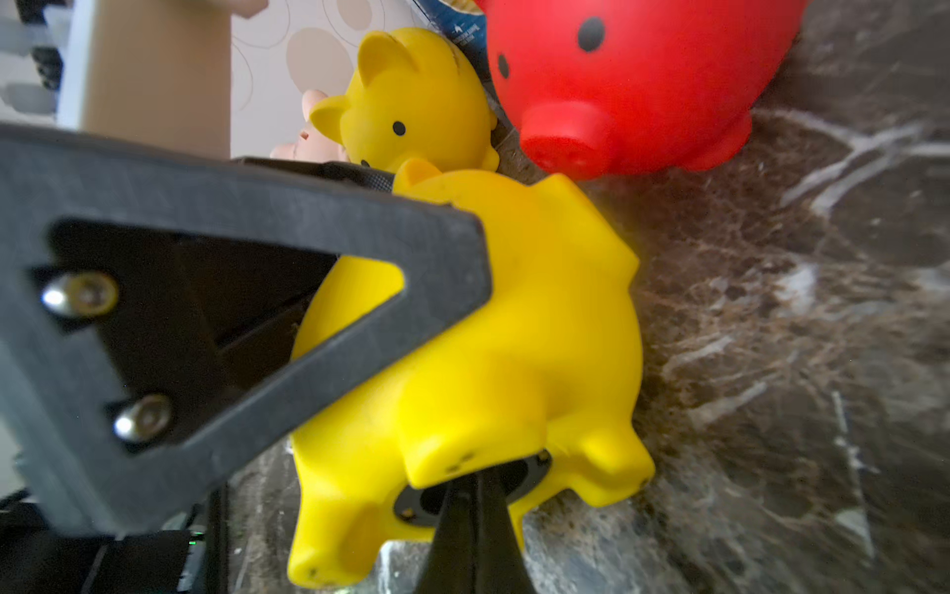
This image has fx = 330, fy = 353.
Compared with the jaws, the red piggy bank located at x=631, y=83 is off to the right.
The separation between the fingertips and the yellow piggy bank located at x=413, y=108 measures 18.3 centimetres.
The fingertips would come level with the red piggy bank located at x=631, y=83 after a forward move of 4.9 centimetres.
